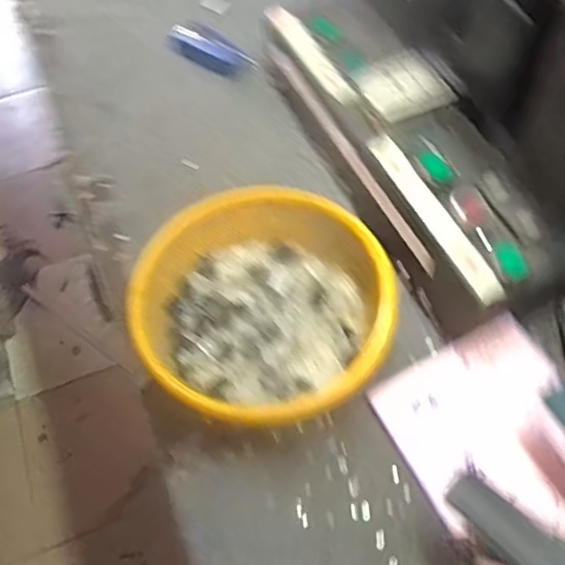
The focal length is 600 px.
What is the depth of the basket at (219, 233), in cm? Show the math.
Endpoints: (125, 306), (400, 306)
Actual size ≈ 25.8 cm
Apparent size = 400 - 125 = 275 px
Distance from the camera = focal length · actual size / apparent size = 600 · 25.8 / 275 = 56.3 cm
